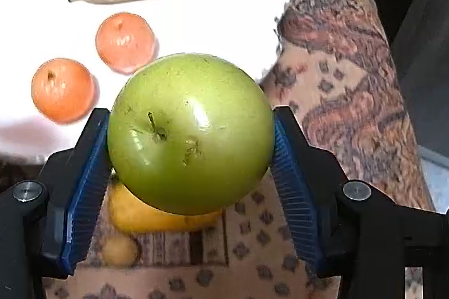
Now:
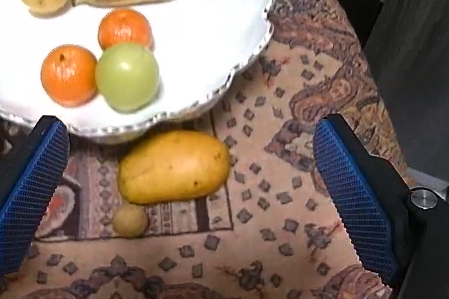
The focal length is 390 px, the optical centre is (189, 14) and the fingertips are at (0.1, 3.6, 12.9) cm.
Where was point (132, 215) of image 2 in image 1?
[122, 244]
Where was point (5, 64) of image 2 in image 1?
out of view
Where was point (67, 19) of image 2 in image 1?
[65, 18]
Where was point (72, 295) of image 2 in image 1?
out of view
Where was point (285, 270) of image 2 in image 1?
out of view
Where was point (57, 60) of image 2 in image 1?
[45, 78]
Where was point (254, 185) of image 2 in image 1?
[255, 217]
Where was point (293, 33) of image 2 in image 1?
[313, 34]
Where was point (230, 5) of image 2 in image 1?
[239, 1]
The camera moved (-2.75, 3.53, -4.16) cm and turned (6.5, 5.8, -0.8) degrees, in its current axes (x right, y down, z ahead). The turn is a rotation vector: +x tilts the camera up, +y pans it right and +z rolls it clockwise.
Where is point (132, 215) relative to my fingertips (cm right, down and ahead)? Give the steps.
Same point in image 1: (122, 244)
Lens distortion: too large to triangulate
Estimated depth ≈ 22.3 cm
Right of the camera ≈ -3.7 cm
Down from the camera ≈ 12.8 cm
Offset = (right, down, depth) - fingertips = (-3.7, 12.8, 22.3) - (0.1, 3.6, 12.9) = (-3.8, 9.2, 9.4) cm
Between the fingers? no
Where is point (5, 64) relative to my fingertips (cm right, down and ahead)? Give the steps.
Same point in image 1: out of view, so can't triangulate
Estimated depth ≈ 31.1 cm
Right of the camera ≈ -16.0 cm
Down from the camera ≈ 4.3 cm
Offset = (right, down, depth) - fingertips = (-16.0, 4.3, 31.1) - (0.1, 3.6, 12.9) = (-16.1, 0.7, 18.2) cm
Between the fingers? no
